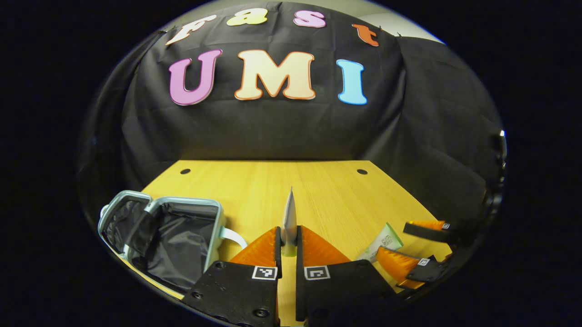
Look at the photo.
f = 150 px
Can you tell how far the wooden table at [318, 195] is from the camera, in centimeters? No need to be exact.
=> 46 cm
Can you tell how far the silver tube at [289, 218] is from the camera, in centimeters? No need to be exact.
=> 11 cm
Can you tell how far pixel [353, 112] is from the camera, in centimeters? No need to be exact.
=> 61 cm
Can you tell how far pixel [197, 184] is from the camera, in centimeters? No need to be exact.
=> 48 cm
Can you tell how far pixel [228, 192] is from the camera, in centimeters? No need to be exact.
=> 46 cm
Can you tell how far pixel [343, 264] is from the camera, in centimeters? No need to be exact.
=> 6 cm
